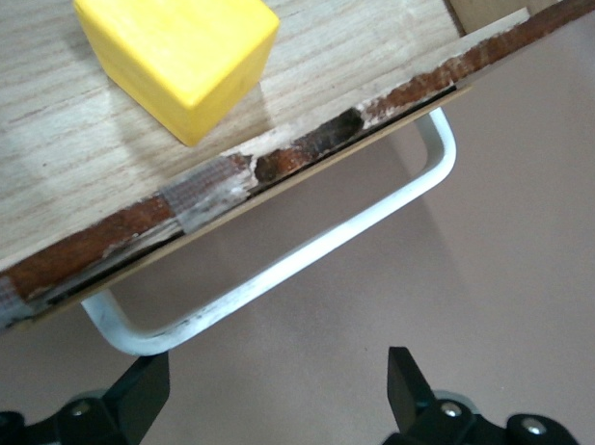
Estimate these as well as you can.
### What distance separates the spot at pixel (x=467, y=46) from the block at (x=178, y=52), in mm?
100 millimeters.

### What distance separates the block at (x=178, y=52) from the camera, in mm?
122 millimeters.

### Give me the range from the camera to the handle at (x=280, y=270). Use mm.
140 millimeters.

